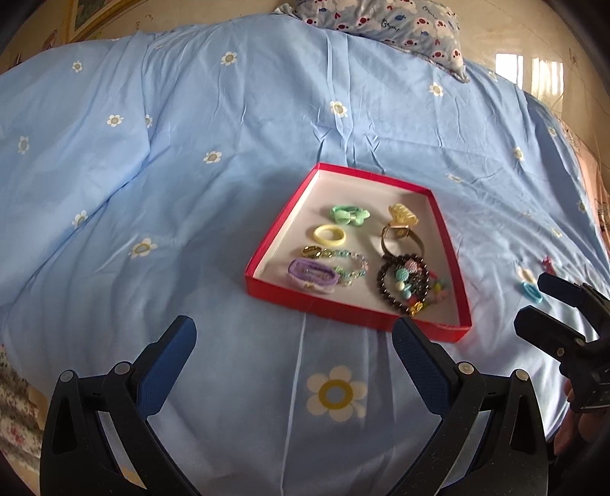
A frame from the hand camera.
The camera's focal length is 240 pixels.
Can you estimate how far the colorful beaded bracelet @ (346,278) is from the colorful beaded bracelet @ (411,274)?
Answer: 7.0cm.
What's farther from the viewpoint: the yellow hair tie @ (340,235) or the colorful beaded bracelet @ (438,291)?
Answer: The yellow hair tie.
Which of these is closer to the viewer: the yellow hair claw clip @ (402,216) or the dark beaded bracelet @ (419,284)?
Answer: The dark beaded bracelet.
